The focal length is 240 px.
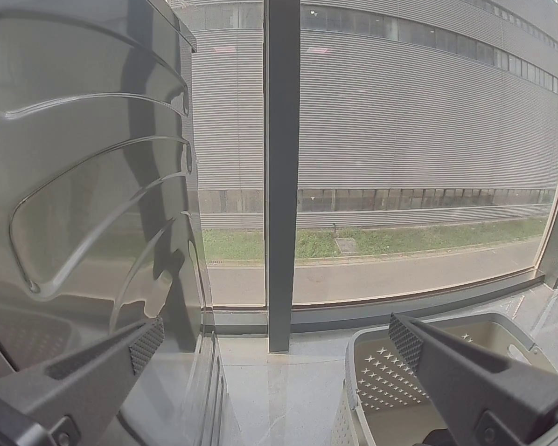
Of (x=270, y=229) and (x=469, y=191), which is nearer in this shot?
(x=270, y=229)

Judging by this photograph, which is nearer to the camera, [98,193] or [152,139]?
[98,193]

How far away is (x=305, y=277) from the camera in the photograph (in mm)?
824

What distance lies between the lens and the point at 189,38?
28.0cm

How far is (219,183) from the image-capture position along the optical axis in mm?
658

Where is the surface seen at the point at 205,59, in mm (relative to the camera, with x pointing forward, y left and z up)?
(521, 187, 418)

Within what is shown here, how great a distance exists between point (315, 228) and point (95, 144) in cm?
67.5

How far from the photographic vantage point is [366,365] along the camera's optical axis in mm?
430

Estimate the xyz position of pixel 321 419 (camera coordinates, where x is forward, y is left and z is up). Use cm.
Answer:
(53.0, -11.1, -51.1)

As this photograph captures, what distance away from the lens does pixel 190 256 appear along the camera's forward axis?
0.340 meters

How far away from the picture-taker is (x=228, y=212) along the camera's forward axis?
0.692 meters

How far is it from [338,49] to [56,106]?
0.678 m

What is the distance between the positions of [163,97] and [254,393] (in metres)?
0.726

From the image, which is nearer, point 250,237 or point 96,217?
point 96,217

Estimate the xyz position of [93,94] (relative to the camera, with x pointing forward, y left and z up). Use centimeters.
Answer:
(11.0, 11.3, 7.6)

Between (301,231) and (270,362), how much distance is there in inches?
16.62

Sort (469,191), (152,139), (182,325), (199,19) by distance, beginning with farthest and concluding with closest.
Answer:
(469,191), (199,19), (182,325), (152,139)

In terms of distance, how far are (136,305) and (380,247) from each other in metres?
0.780

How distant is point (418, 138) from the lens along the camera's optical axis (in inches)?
26.01

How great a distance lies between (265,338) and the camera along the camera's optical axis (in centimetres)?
80.1

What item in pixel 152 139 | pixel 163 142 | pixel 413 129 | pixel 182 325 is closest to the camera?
pixel 152 139

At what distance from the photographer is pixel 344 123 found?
2.067 feet

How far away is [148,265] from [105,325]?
0.254ft
